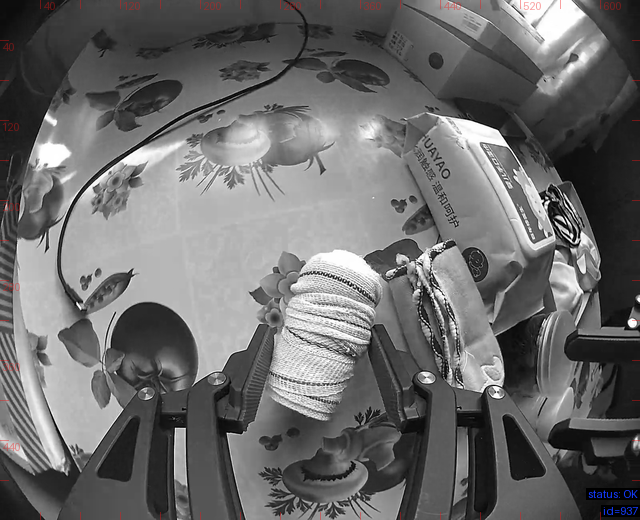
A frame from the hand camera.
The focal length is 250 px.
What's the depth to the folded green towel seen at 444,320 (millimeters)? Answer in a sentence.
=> The estimated depth of the folded green towel seen at 444,320 from the camera is 119 millimeters.
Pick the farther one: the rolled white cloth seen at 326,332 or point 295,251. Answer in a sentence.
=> Of the pair the rolled white cloth seen at 326,332 and point 295,251, the one farther out is point 295,251.
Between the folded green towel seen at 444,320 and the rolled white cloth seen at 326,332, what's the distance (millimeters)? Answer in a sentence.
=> Between the folded green towel seen at 444,320 and the rolled white cloth seen at 326,332, the distance is 67 millimeters.
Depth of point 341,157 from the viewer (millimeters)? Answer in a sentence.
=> The camera depth at point 341,157 is 179 millimeters.
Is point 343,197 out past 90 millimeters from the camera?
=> Yes
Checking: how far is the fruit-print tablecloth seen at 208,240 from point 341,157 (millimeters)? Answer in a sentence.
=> The fruit-print tablecloth seen at 208,240 and point 341,157 sit about 117 millimeters from each other.
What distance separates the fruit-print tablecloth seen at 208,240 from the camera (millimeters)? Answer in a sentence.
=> As far as I can tell, the fruit-print tablecloth seen at 208,240 is 146 millimeters from the camera.
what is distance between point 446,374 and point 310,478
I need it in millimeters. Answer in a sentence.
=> Point 310,478 lies at a distance from point 446,374 of about 110 millimeters.
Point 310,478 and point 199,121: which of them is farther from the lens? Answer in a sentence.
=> Measured from the camera, the farther of point 310,478 and point 199,121 is point 199,121.
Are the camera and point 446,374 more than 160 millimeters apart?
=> No
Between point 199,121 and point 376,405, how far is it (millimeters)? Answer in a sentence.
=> The direct distance between point 376,405 and point 199,121 works out to 261 millimeters.
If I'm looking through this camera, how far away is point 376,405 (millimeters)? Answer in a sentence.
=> As far as I can tell, point 376,405 is 137 millimeters from the camera.
